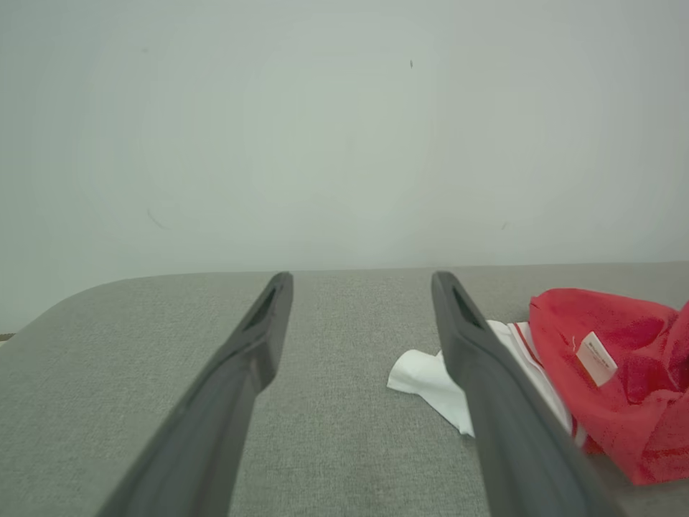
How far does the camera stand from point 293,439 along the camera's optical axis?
215 millimetres

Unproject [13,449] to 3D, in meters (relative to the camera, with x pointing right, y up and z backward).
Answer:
(-0.208, -0.121, -0.217)

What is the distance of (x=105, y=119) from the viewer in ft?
1.599

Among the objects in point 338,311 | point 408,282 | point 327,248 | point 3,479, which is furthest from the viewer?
point 327,248

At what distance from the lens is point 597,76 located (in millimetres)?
485

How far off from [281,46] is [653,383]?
20.39 inches

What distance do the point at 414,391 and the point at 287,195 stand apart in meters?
0.379

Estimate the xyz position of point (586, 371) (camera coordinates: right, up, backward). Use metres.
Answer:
(0.153, -0.072, -0.218)

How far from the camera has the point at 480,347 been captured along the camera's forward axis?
0.076m

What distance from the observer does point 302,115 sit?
1.622 feet

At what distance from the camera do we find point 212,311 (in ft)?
1.137

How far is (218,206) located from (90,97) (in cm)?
22.2

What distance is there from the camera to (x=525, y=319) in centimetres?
31.7

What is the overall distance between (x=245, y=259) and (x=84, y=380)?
32.5 cm

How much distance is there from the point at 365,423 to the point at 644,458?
0.485 ft

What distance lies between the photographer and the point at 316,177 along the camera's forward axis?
1.741 feet

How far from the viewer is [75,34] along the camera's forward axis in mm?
443

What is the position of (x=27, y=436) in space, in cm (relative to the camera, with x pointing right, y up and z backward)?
(-20.6, -11.6, -22.6)

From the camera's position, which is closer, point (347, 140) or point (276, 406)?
point (276, 406)

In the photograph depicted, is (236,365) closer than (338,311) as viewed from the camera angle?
Yes

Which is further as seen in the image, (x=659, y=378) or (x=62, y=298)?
(x=62, y=298)

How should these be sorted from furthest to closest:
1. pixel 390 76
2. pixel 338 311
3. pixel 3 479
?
pixel 390 76
pixel 338 311
pixel 3 479

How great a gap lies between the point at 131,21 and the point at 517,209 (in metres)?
0.615
